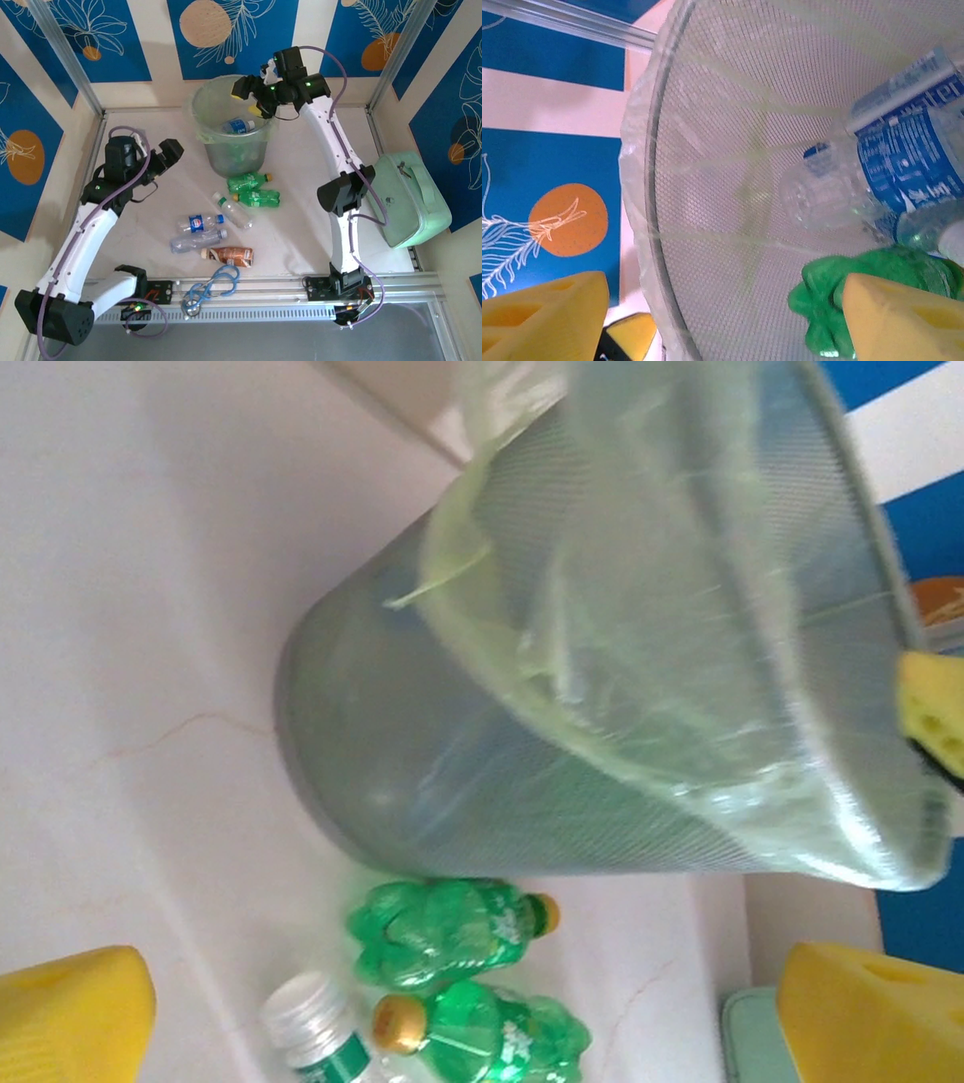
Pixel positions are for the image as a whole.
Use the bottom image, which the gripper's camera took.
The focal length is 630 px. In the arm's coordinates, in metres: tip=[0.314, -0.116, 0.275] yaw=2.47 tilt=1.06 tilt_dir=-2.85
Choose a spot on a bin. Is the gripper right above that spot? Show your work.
Bin: pixel (405, 761)
Spot straight below the gripper: (34, 976)
Offset right in the picture ≈ 0.113 m
Offset up in the picture ≈ 0.095 m
Picture right, in the arm's axes = (cos(yaw), sin(yaw)) = (cos(2.47), sin(2.47)) = (-0.783, 0.622)
Picture up, in the arm's axes = (-sin(yaw), cos(yaw)) = (-0.622, -0.783)
Move = offset right × picture right + offset up × picture up = 0.113 × (-0.783, 0.622) + 0.095 × (-0.622, -0.783) = (-0.148, -0.004) m
Goal = tip + move = (0.314, -0.116) + (-0.148, -0.004) = (0.166, -0.120) m
Distance to move = √((-0.148)² + (-0.004)²) = 0.148 m
Lined up (within 0.02 m)? 0.148 ≥ 0.02, so no
